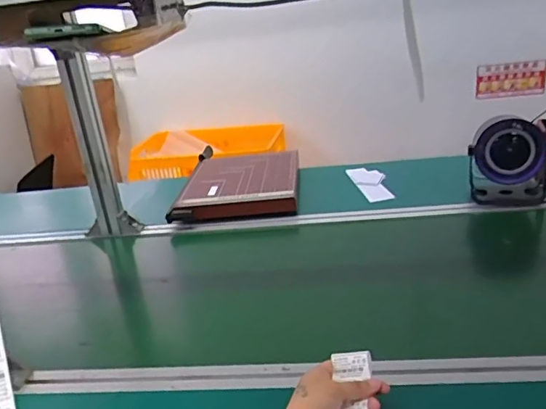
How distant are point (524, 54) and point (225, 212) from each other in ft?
5.79

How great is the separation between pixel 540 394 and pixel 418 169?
696mm

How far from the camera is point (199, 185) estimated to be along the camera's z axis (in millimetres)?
1127

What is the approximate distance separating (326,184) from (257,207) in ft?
0.69

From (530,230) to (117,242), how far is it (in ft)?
2.63

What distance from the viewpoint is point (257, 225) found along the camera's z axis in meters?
1.01

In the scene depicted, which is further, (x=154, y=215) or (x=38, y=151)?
(x=38, y=151)

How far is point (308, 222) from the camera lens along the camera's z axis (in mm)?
993

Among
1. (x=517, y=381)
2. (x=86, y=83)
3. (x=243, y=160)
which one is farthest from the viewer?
(x=243, y=160)

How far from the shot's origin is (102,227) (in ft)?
3.31

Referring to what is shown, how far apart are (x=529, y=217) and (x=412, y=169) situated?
298 mm

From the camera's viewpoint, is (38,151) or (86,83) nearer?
(86,83)

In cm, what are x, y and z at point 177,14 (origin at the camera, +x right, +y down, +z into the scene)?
(-13.5, -26.8, 71.9)

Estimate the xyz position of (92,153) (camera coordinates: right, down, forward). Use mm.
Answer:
(-340, -97, 961)

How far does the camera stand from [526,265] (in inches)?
39.41

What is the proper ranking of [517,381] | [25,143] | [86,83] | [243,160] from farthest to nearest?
[25,143] → [243,160] → [86,83] → [517,381]

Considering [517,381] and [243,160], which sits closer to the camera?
[517,381]

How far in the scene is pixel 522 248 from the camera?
98.8 centimetres

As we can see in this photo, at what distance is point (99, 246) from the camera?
3.333 feet

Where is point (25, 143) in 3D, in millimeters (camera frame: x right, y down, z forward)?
(-1129, -277, 2329)

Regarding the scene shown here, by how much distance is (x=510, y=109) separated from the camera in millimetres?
2456

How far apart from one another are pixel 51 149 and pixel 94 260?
1.60 m

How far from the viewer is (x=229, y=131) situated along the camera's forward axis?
92.95 inches
